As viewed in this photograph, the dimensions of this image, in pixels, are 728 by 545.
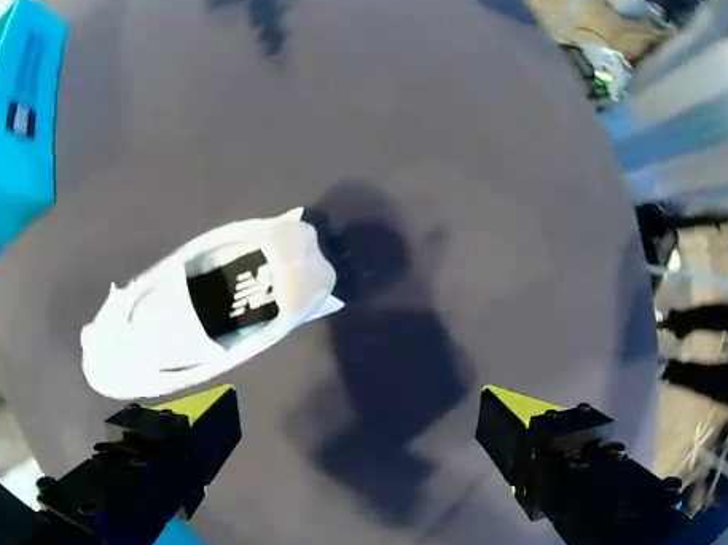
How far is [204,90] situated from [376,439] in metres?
0.395

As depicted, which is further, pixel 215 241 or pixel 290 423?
pixel 290 423

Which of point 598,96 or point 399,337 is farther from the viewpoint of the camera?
point 598,96

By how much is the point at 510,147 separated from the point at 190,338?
12.58 inches

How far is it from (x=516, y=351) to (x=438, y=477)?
0.154 m

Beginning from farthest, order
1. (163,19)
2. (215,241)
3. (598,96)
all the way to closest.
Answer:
(598,96), (163,19), (215,241)

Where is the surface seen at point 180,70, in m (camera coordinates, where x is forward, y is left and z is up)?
(0.287, 0.205, 0.225)

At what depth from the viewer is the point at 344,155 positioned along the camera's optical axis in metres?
0.291

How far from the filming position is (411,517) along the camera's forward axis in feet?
0.989

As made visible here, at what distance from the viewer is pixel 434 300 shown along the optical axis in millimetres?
294

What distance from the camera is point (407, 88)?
0.290 m

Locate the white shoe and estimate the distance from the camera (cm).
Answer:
[212, 306], 25.0 cm

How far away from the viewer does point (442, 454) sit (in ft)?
0.981

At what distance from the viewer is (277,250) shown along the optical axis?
0.611 feet

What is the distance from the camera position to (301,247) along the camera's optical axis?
0.634ft

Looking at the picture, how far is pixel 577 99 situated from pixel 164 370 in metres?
0.471

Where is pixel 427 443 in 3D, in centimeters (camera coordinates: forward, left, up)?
(29.8, -6.3, -16.9)

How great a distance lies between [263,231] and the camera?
19.9 cm
